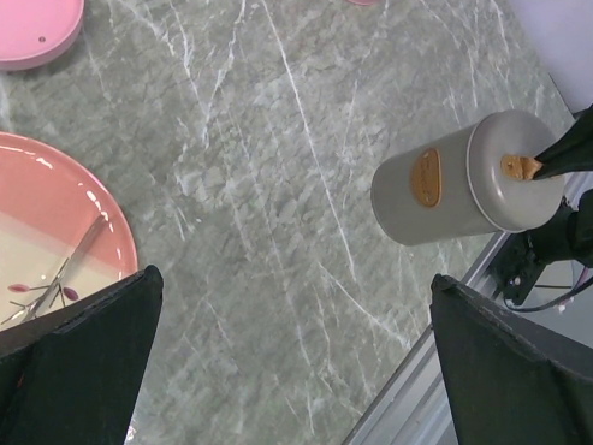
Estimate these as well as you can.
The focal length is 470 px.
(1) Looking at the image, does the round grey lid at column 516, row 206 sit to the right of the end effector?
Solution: yep
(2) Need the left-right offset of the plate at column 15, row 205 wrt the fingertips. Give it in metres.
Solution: 0.215 m to the left
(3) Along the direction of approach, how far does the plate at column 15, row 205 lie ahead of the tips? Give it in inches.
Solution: around 5.7 in
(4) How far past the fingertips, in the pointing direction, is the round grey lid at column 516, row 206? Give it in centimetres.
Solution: around 18.3 cm
